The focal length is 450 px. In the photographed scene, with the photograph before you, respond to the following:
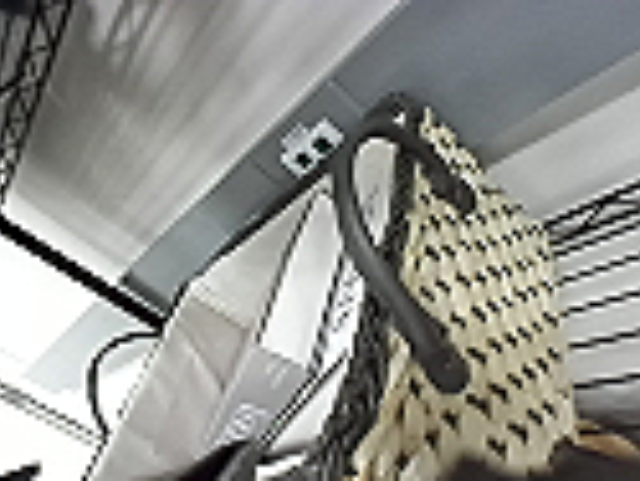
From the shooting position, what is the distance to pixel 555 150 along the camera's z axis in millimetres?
385

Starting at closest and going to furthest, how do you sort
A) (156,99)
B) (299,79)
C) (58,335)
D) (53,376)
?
1. (299,79)
2. (156,99)
3. (58,335)
4. (53,376)

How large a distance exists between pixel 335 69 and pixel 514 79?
0.13m

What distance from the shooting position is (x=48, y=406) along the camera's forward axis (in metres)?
2.50

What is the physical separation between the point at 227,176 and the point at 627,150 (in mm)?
365

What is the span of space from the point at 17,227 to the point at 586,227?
0.75 m

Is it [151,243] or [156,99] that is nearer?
[156,99]

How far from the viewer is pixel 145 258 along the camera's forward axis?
0.67 m

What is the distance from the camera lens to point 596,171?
0.39m

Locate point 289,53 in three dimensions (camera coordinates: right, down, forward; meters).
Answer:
(-0.027, -0.165, 0.395)

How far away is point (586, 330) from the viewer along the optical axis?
1.581 feet

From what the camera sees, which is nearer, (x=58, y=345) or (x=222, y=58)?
(x=222, y=58)

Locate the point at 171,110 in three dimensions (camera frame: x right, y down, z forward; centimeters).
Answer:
(-16.2, -14.2, 49.0)

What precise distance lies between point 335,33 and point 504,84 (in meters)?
0.14

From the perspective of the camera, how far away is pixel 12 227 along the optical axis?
678mm

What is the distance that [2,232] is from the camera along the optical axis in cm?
67.3

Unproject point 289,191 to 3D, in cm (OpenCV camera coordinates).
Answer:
(-3.1, -4.9, 44.9)

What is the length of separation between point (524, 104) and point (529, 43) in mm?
45

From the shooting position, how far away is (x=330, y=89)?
35.6 cm

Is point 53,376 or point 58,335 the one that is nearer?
point 58,335

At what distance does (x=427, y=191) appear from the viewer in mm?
276

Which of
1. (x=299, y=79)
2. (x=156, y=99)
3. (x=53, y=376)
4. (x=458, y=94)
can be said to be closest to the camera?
(x=458, y=94)

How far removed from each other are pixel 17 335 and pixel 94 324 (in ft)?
1.43
